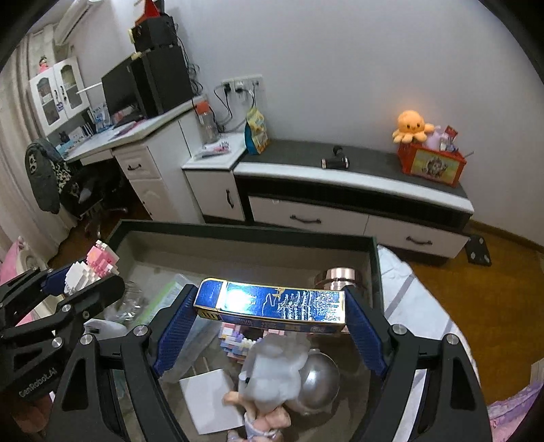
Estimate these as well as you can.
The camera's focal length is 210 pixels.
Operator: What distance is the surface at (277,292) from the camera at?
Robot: 103 mm.
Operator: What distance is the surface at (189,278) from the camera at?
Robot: 212 mm.
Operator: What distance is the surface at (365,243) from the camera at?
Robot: 159 mm.
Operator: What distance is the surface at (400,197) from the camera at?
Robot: 733 mm.
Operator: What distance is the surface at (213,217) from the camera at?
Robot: 1263 mm.
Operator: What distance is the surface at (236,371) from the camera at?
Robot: 145 mm.
